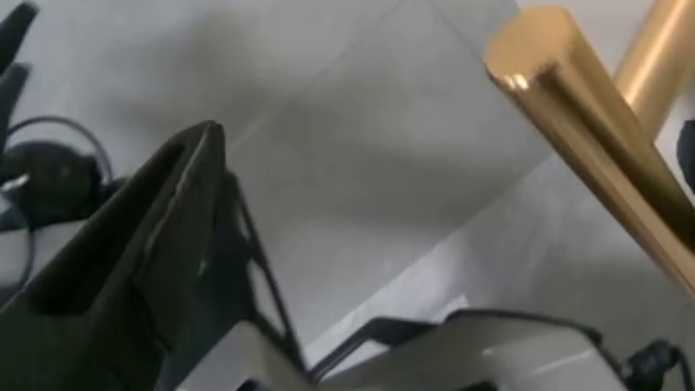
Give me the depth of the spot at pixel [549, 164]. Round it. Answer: 0.87 m
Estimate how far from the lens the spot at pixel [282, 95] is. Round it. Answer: 0.73 m
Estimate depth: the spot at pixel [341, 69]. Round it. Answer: 0.71 m
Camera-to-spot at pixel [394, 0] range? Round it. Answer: 0.65 m
